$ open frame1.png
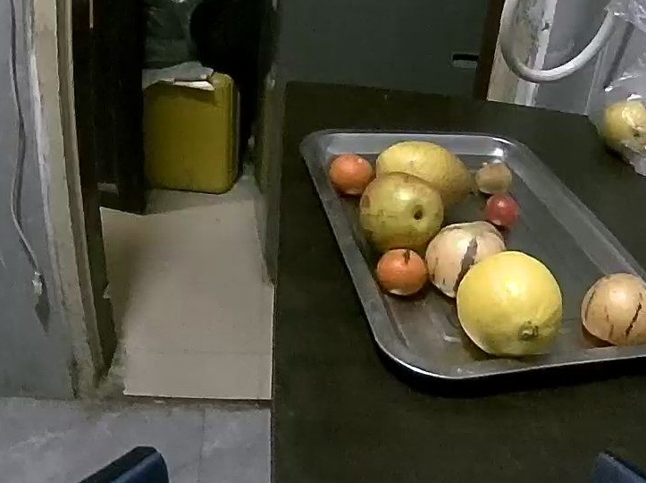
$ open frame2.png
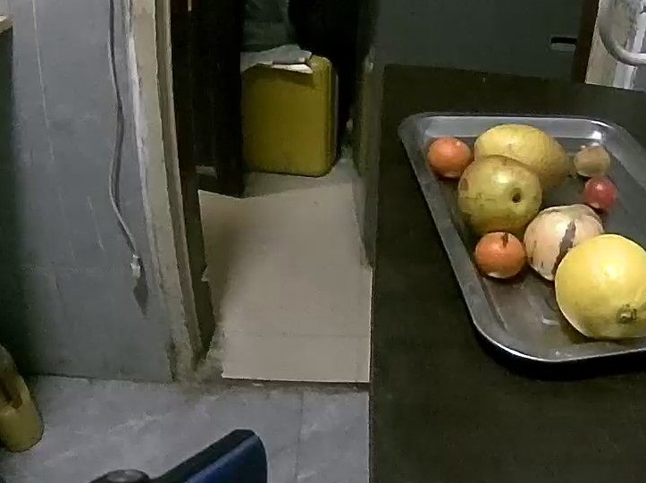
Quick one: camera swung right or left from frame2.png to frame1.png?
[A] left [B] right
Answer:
B
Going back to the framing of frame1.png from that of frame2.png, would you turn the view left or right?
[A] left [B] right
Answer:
B
